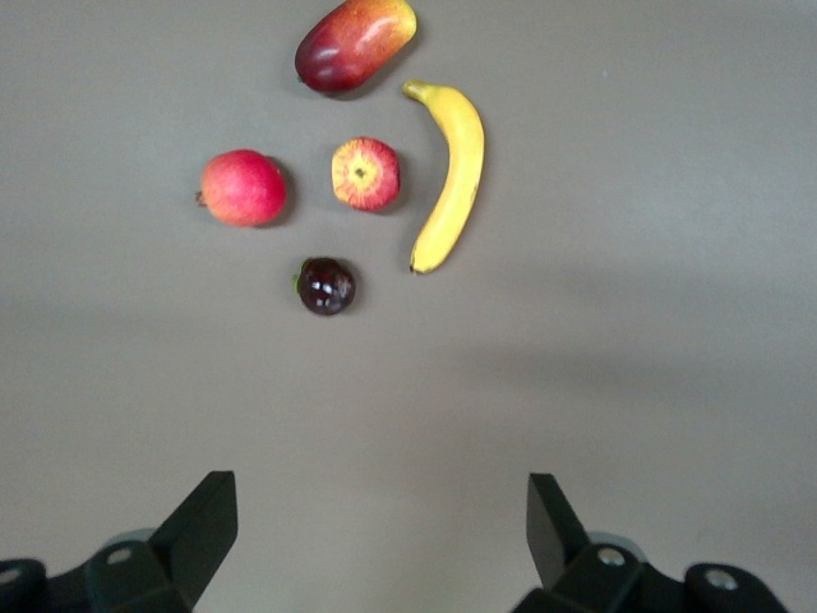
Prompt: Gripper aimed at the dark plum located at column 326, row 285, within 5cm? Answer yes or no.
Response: No

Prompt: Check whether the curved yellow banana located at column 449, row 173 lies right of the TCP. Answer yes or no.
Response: Yes

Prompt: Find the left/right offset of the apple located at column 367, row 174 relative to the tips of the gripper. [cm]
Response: 3.3cm to the left

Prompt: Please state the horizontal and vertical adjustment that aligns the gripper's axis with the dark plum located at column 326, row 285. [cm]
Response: 7.6cm to the left / 6.0cm up

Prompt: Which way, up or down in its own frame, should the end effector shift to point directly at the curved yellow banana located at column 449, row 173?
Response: Up

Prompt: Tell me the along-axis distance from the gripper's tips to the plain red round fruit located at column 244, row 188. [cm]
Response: 31.2cm

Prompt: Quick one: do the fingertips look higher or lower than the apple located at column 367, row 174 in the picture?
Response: Lower

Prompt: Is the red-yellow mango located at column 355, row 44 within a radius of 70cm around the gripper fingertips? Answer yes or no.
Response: Yes

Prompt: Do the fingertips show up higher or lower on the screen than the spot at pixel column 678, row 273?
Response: Lower

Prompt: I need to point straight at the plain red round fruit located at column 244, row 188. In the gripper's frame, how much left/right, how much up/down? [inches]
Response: 5.8in to the left / 6.0in up

